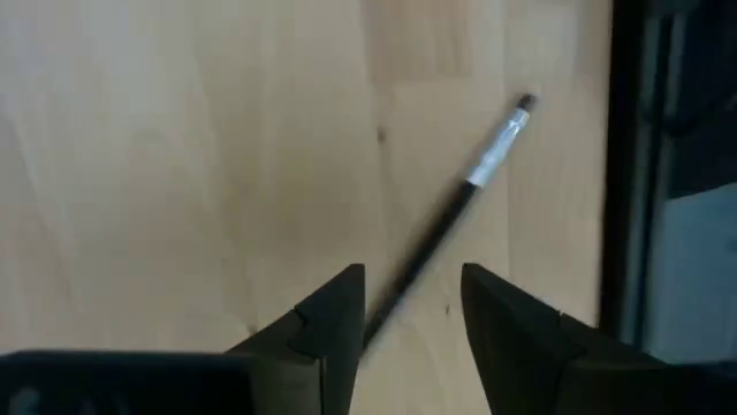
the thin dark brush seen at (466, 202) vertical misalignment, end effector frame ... up 1.3 cm
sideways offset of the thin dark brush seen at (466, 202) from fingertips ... right 2.4 cm
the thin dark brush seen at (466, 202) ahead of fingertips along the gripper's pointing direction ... 3.1 cm
